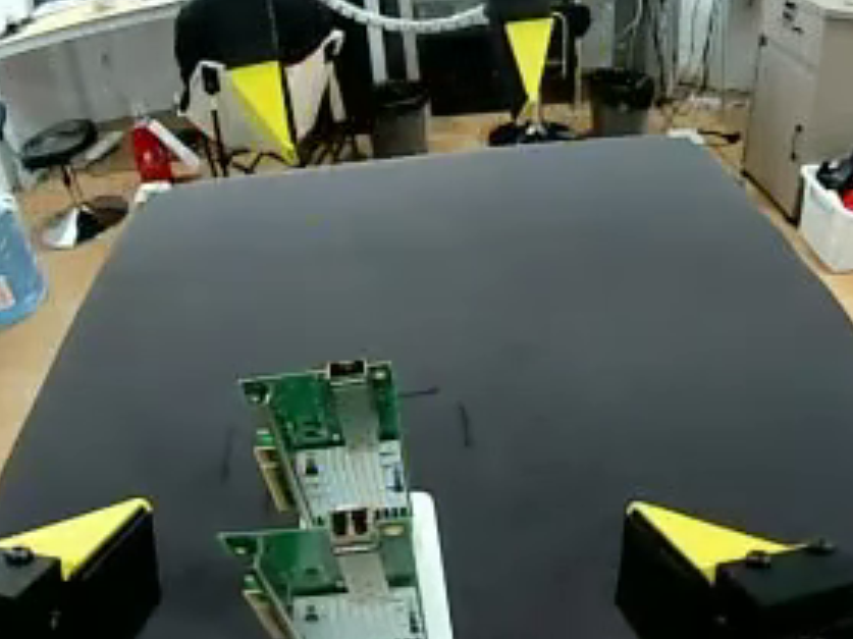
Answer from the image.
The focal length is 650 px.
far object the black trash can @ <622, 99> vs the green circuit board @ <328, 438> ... the black trash can
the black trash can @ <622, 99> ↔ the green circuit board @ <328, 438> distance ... 229 centimeters
